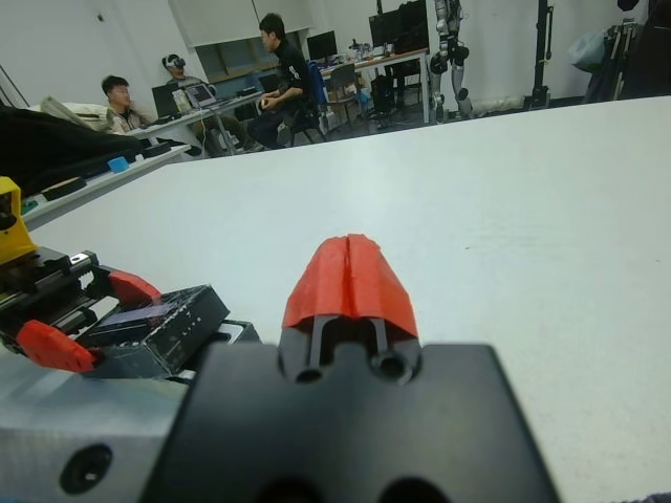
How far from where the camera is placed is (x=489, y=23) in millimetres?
2088

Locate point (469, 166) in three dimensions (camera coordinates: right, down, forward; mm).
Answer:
(159, -135, 402)

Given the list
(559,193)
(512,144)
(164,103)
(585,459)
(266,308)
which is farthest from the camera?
(164,103)

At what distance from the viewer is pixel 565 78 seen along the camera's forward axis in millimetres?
2004

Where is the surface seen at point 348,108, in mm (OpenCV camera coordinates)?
(29, -1606, 3084)

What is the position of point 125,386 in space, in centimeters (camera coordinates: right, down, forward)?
(-14.7, 7.7, 20.7)

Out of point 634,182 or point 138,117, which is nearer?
point 634,182

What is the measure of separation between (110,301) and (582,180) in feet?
1.601

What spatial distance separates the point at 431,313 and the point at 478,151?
333 millimetres

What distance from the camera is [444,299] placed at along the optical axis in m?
0.208

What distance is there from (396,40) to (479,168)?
2683 millimetres

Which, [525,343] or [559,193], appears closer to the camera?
[525,343]

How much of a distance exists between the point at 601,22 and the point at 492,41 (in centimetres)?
62.6

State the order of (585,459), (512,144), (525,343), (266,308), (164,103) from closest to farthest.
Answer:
(585,459) → (525,343) → (266,308) → (512,144) → (164,103)

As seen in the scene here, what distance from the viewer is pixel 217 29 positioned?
9.751ft

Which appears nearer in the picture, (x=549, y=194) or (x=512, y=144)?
(x=549, y=194)

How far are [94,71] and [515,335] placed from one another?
3275 mm

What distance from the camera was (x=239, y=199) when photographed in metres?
0.495

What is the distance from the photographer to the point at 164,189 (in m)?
0.661

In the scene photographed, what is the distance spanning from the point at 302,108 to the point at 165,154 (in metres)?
1.650

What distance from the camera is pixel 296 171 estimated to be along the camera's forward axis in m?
0.550

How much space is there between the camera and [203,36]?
2.891 m

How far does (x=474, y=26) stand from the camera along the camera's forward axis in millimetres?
2130
